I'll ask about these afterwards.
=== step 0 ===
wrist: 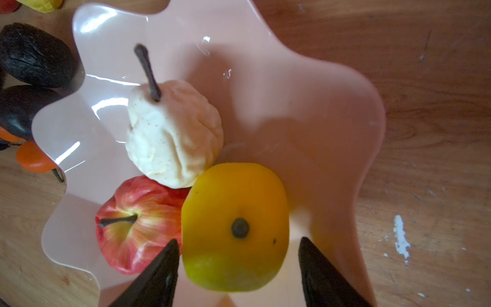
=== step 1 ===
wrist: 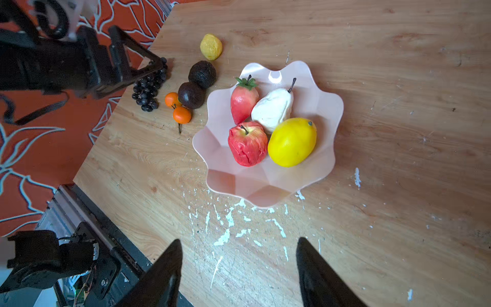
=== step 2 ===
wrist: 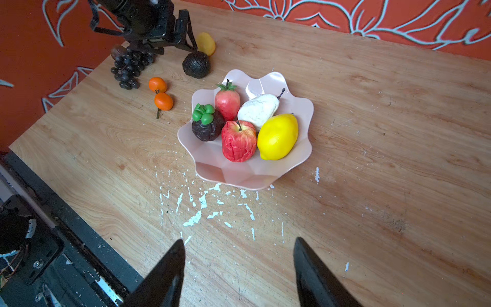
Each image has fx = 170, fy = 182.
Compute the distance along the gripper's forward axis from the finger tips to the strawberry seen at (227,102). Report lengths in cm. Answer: About 27.7 cm.
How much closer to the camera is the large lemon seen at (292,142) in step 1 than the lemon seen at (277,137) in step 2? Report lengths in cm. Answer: 4.5 cm.
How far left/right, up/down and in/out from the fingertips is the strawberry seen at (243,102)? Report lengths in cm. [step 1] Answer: 1.0 cm right; 1.7 cm up; 24.5 cm forward.
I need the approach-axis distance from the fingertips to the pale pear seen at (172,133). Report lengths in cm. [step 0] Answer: About 1.9 cm.
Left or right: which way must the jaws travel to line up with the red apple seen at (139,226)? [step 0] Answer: Left.
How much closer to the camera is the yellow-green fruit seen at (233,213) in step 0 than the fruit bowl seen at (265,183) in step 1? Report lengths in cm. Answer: 22.5 cm.
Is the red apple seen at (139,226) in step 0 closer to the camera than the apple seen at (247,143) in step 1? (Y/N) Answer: Y.
